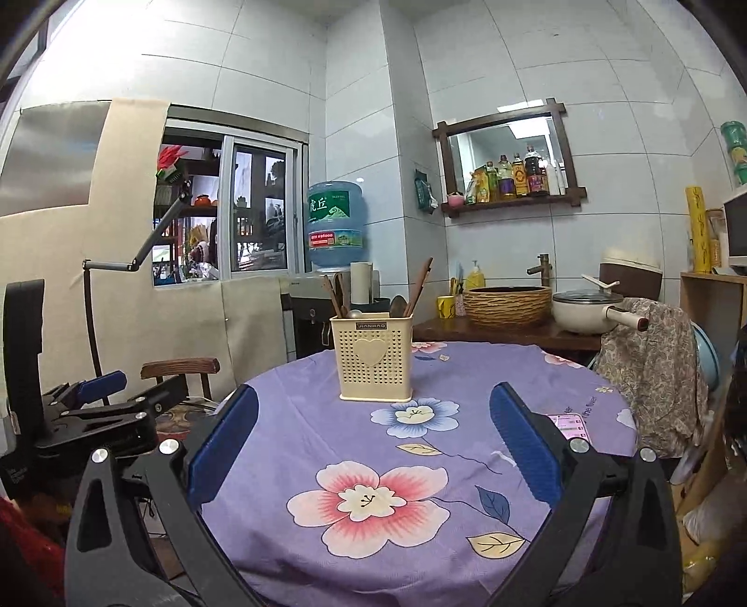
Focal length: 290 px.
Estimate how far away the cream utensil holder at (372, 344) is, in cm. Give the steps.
Real size: about 13.3 cm
Opposite edges: (335, 357), (411, 357)
Size in the image = 411 - 335 = 76 px
Distance = focal length * real size / size in the image = 290 * 13.3 / 76 = 50.8 cm
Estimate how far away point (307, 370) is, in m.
0.68
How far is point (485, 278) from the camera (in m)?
1.39
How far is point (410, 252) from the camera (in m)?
1.26
